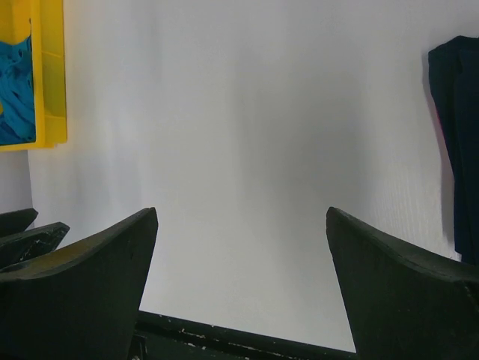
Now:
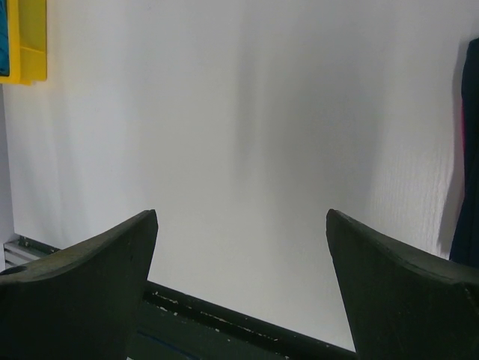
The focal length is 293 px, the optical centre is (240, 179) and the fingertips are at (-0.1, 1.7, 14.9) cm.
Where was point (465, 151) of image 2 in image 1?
[446, 145]
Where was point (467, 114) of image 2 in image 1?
[440, 111]
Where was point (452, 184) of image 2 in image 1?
[444, 180]
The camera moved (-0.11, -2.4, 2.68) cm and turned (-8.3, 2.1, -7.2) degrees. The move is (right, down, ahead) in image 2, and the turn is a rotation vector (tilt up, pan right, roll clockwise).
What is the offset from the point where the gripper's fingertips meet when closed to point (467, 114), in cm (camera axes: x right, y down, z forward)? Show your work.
Same point in image 1: (440, 111)
Lens distortion: small
Without the rotation = (440, 111) rotated by (8.3, -2.1, 7.2) degrees = (442, 93)
Parallax in x = 442 − 467 = -25 px
Pixels from centre = 442 − 240 = 202 px
Depth = (focal length × move right − pixels from centre × move ahead) ÷ parallax = (293 × (-0.11) − 202 × 2.68) ÷ (-25) = (-32.23 − 541.36) ÷ (-25) = -573.59 ÷ (-25) = 22.9 cm
Right of the camera ≈ 18.2 cm
Down from the camera ≈ -5.1 cm
From the fingertips = (right, down, depth) − fingertips = (18.2, -5.1, 22.9) − (-0.1, 1.7, 14.9) = (18.3, -6.8, 8.0) cm
Is that point where the fingertips would close? no
